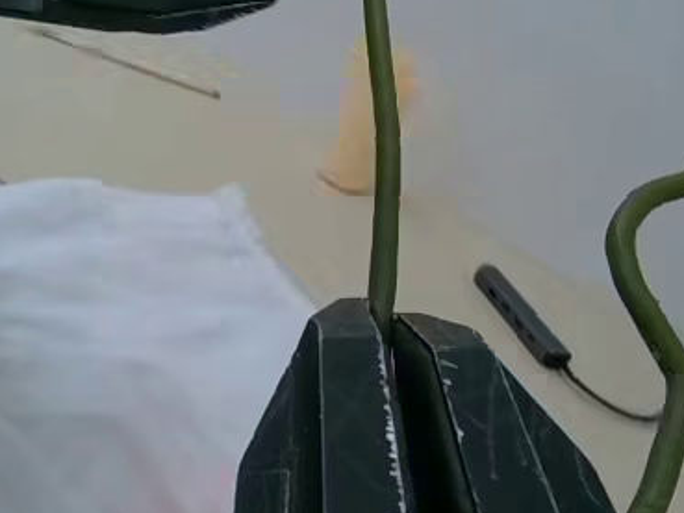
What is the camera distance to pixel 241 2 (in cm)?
19.0

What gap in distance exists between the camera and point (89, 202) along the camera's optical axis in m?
0.450

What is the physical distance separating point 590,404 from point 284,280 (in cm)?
19.9

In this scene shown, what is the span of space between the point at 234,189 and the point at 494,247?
217 millimetres

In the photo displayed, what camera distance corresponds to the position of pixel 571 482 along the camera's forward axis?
0.212 feet

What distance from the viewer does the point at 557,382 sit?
0.449m

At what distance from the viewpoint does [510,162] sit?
0.604 meters

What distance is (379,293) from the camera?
101 millimetres

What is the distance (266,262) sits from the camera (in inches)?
18.24

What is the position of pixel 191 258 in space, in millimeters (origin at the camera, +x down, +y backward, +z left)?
(1, -442, 90)

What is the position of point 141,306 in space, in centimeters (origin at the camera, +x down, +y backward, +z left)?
(2.7, -38.7, 10.6)

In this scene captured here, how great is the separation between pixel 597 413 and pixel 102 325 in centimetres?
28.6

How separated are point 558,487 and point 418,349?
21 mm

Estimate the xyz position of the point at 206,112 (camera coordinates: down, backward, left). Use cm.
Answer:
(-13.0, -66.6, 12.1)

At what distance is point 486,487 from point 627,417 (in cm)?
42.1

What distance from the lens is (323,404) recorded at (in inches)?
2.67

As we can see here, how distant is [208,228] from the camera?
47.7 centimetres
